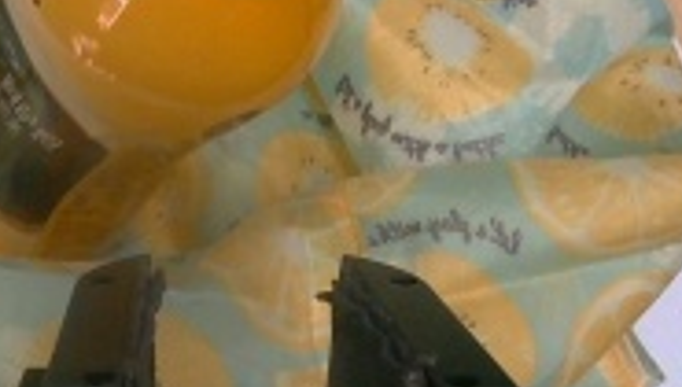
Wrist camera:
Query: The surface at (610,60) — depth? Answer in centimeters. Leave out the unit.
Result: 24.3
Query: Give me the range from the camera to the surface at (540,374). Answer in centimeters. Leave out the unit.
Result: 20.2
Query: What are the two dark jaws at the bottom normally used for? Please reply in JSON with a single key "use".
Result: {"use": "grasping and holding objects"}
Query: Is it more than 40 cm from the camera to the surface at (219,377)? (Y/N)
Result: N
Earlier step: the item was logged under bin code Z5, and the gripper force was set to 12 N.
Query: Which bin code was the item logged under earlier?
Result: The item was logged under bin code Z5.
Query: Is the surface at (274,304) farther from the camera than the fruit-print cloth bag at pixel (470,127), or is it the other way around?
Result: fruit-print cloth bag at pixel (470,127)
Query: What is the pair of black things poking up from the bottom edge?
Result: Gripper jaws
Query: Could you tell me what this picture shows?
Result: A two-jawed black gripper reaches over crumpled light teal fabric printed with yellow fruit slices and lettering, with a shiny orange-yellow object at the upper left.
